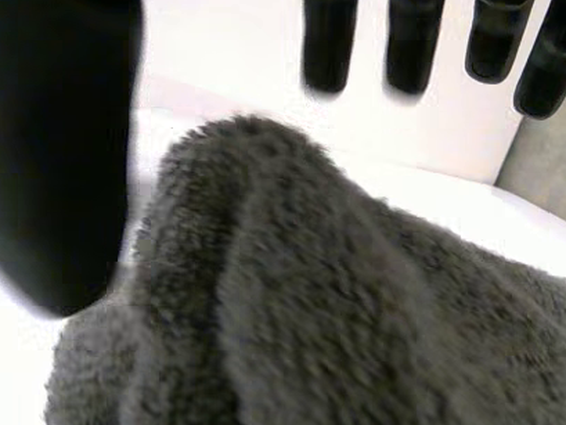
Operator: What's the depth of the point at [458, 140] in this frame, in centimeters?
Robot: 79.8 centimeters
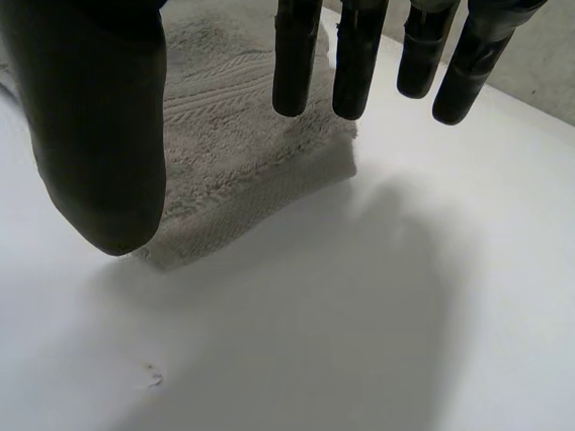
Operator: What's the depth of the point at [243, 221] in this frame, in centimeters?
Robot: 26.7 centimeters
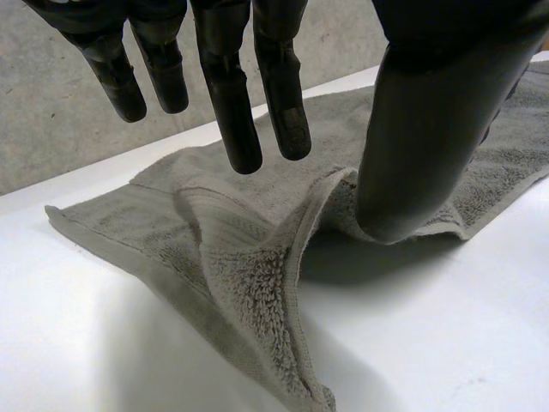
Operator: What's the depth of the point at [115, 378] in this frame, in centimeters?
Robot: 17.6 centimeters
